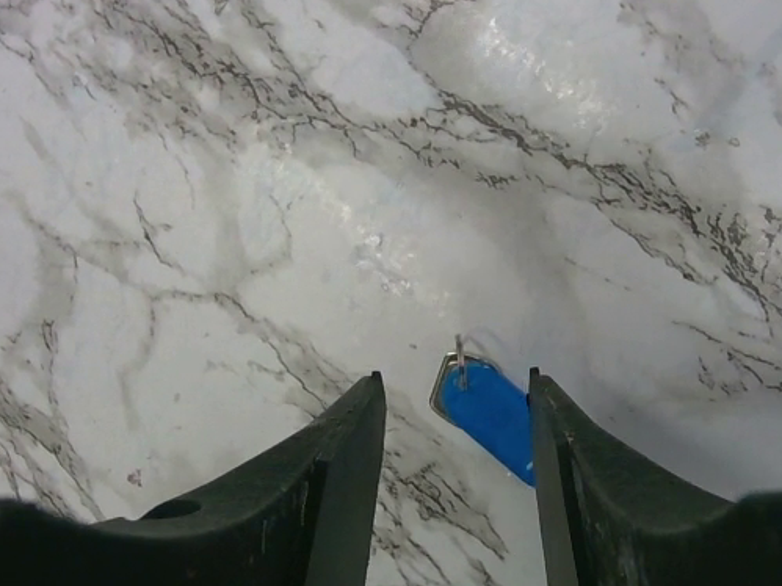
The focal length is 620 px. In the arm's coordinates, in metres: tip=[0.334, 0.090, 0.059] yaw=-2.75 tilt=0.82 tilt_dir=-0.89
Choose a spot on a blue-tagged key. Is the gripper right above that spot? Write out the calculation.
Blue-tagged key: at (474, 397)
Going straight down, the gripper lands at: (503, 357)
Gap right in the image ≈ -0.008 m
Gap up in the image ≈ -0.013 m
Image right, in the arm's axes = (cos(yaw), sin(yaw)) = (cos(-2.75), sin(-2.75)) = (-0.924, -0.382)
Image up, in the arm's axes = (-sin(yaw), cos(yaw)) = (0.382, -0.924)
Move = gap right × image right + gap up × image up = -0.008 × (-0.924, -0.382) + (-0.013) × (0.382, -0.924) = (0.002, 0.015) m
Target = tip + move = (0.334, 0.090) + (0.002, 0.015) = (0.336, 0.105) m
Distance to move = √(0.002² + 0.015²) = 0.015 m
Lined up (within 0.02 m)? 0.015 < 0.02, so yes
